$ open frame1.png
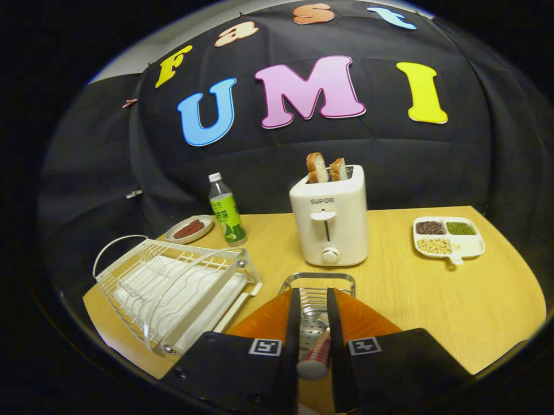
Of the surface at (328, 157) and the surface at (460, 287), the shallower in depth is the surface at (460, 287).
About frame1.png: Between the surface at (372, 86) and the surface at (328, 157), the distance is 326 mm.
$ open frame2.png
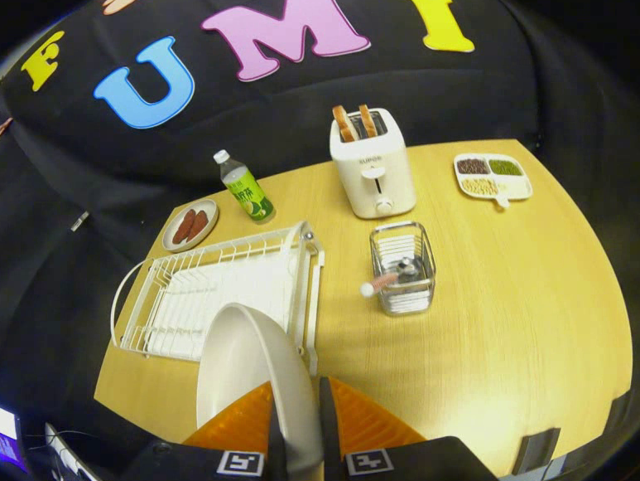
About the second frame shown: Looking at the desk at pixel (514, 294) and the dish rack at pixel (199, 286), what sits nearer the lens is the desk.
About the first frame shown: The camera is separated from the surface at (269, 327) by 84 mm.
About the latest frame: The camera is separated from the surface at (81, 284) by 735 mm.
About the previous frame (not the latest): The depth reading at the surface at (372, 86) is 423 mm.
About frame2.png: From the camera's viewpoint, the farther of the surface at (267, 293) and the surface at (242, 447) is the surface at (267, 293).
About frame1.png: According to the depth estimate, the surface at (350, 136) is 515 mm from the camera.
